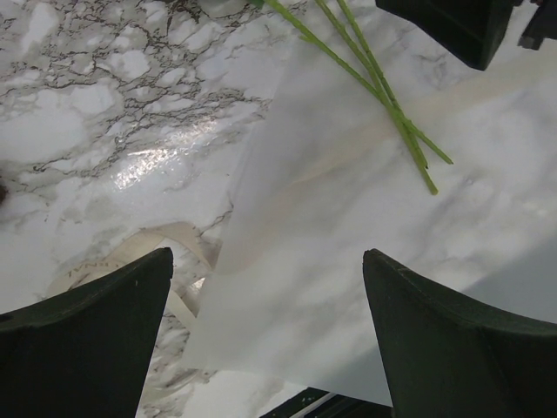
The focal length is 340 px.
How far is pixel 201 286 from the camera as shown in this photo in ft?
1.071

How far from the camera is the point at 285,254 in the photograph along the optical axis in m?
0.334

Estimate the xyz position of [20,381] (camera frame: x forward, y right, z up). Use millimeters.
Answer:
(64, -49, -32)

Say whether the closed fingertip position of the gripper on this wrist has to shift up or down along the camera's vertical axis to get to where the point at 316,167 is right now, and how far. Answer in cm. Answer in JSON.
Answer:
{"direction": "up", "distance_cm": 6.2}

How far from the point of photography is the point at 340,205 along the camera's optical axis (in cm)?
33.3

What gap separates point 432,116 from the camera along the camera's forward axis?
1.082ft

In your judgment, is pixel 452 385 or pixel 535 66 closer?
pixel 452 385

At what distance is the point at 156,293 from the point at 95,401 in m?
0.047

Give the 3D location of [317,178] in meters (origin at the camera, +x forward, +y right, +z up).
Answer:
(0.323, 0.034, 0.033)

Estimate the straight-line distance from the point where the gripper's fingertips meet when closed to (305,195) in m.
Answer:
0.182

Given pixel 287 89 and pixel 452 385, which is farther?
pixel 287 89

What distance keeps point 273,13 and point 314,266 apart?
233 mm

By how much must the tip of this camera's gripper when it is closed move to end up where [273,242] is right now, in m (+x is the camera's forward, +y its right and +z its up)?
(0.180, 0.000, -0.009)

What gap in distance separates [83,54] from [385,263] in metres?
0.288

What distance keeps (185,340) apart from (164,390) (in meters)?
0.060

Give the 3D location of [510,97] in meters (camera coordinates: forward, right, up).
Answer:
(0.339, 0.231, 0.116)

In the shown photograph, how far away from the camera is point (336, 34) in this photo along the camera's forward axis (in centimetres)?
30.1

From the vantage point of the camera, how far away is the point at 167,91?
0.944 feet

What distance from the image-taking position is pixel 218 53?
28.8cm

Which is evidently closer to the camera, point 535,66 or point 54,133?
point 54,133

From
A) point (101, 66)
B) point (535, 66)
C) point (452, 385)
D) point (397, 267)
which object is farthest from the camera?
point (535, 66)

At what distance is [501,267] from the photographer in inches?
14.89

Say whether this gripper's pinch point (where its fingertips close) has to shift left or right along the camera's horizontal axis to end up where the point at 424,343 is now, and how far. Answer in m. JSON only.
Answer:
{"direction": "right", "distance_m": 0.044}

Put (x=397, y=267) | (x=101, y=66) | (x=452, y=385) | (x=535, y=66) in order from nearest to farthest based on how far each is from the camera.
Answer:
1. (x=452, y=385)
2. (x=397, y=267)
3. (x=101, y=66)
4. (x=535, y=66)

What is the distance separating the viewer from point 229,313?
0.336m

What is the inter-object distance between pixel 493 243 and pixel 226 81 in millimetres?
325

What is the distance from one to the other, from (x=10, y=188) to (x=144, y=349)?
0.252m
